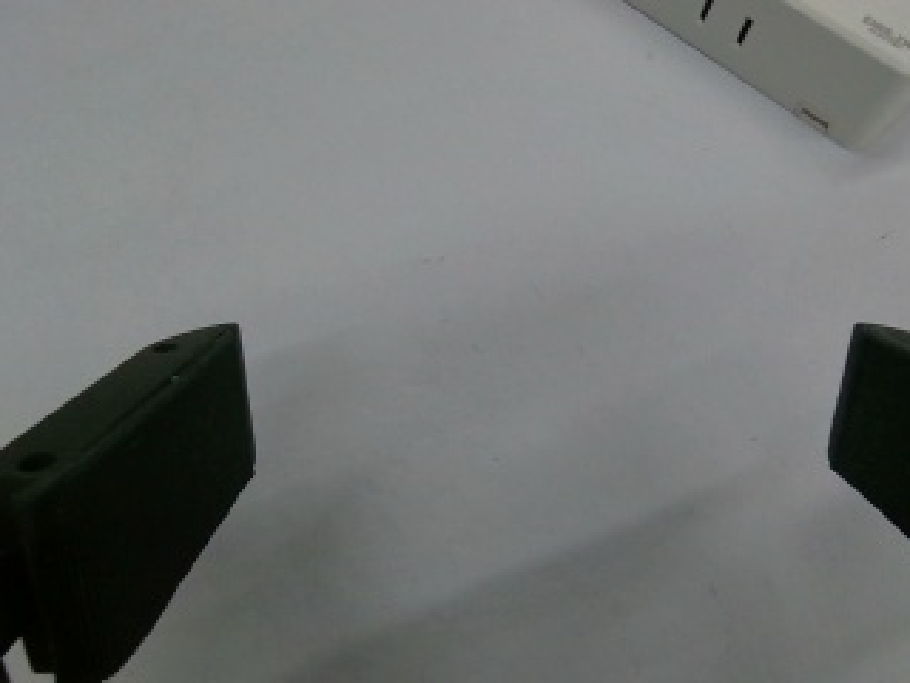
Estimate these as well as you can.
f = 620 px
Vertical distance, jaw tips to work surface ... 1.6 cm
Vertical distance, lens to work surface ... 11.5 cm
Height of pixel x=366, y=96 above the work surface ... 0.0 cm
